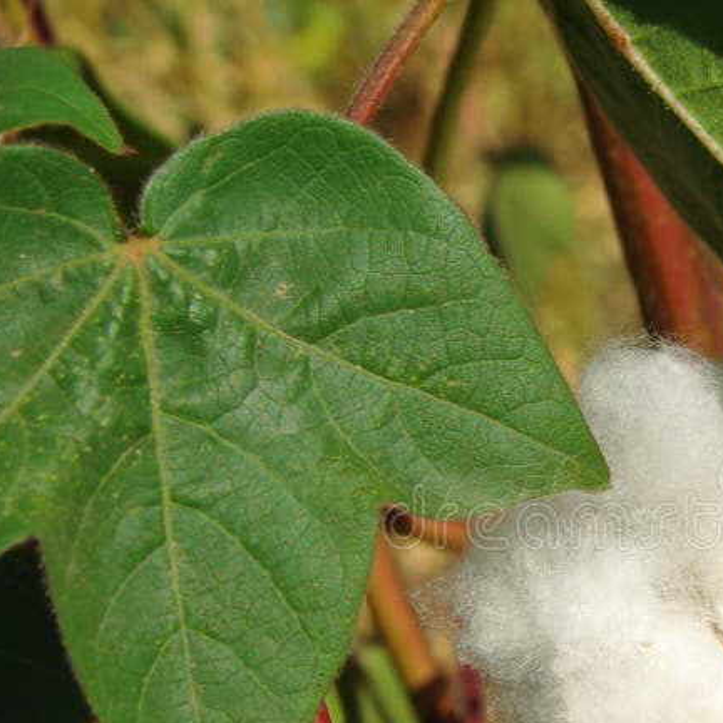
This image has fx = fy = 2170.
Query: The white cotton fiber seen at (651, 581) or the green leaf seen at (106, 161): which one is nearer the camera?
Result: The white cotton fiber is the nearer one.
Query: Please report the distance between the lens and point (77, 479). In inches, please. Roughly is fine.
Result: The camera is 9 in from point (77, 479).
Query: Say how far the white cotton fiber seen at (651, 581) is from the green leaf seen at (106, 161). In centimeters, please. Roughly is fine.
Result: Just about 11 cm.
